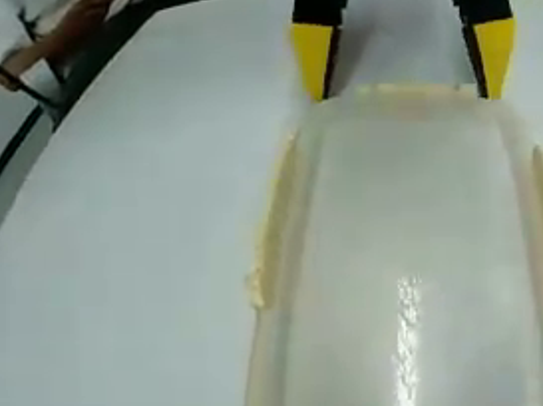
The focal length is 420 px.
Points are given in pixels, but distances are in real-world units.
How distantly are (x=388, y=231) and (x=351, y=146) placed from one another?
54 millimetres

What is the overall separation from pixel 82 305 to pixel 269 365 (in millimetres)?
100

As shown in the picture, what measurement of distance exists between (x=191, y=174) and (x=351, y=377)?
0.429ft

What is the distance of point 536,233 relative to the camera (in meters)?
0.144

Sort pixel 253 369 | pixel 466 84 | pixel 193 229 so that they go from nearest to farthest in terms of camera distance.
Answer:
pixel 253 369
pixel 193 229
pixel 466 84

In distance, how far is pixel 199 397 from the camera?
0.140m

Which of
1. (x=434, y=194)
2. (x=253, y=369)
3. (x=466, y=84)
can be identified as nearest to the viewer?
(x=253, y=369)

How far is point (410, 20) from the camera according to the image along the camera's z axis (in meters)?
0.275

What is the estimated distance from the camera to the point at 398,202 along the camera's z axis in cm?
17.1

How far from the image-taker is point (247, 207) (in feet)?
0.621

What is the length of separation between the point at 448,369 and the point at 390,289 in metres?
0.037

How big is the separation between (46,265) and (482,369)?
215mm

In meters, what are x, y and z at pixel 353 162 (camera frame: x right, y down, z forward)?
(0.037, -0.019, 0.192)

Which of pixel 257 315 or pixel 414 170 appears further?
pixel 414 170

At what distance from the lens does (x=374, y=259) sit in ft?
0.512

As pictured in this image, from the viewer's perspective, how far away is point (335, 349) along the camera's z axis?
137 millimetres

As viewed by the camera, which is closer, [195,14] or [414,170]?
[414,170]

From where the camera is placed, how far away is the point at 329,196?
182 mm

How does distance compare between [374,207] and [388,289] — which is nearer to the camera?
[388,289]

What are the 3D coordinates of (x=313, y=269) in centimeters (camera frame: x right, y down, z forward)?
(1.6, 2.6, 16.0)

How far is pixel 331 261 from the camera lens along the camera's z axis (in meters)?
0.160

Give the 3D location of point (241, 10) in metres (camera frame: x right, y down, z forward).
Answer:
(-0.036, -0.168, 0.344)

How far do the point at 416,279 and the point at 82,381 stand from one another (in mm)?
146
